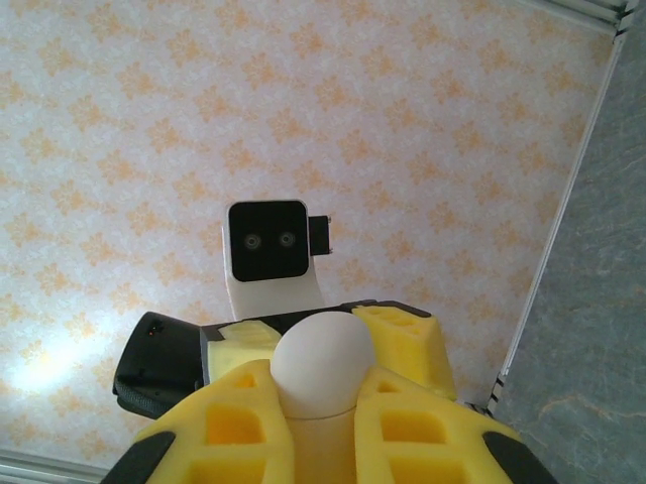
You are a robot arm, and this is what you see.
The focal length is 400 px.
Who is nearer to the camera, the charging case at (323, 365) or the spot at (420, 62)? the charging case at (323, 365)
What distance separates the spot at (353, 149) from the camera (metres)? 0.671 metres
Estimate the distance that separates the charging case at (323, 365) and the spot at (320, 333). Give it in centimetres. 0.8 centimetres
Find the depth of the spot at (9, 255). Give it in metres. 0.656 metres
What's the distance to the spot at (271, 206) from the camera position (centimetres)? 20.3 centimetres
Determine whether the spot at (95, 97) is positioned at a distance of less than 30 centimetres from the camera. no
